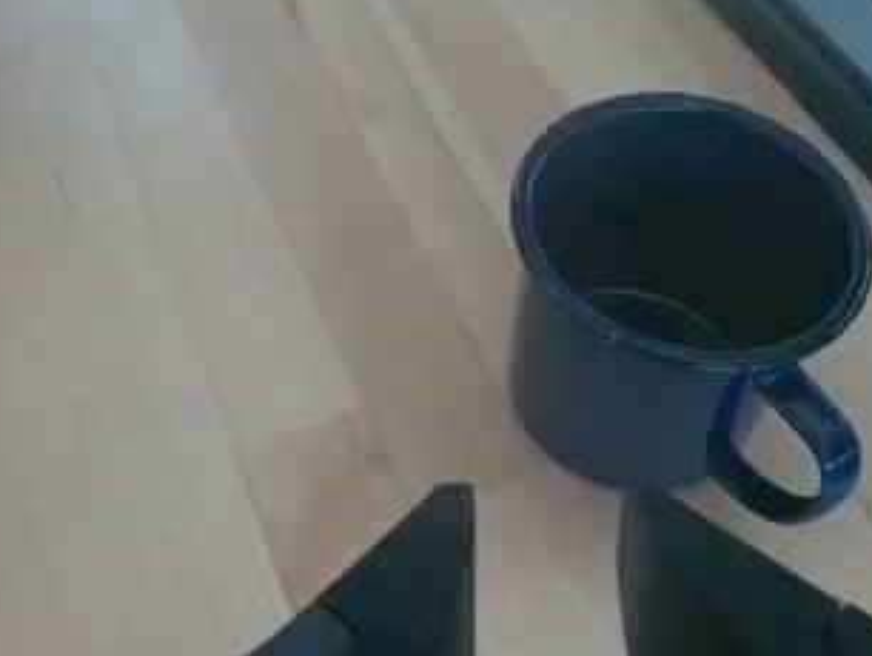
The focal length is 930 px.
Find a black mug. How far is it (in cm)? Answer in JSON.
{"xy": [693, 241], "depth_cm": 31.9}
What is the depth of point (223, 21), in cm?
43.1
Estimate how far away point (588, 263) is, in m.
0.326
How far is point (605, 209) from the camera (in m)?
0.311
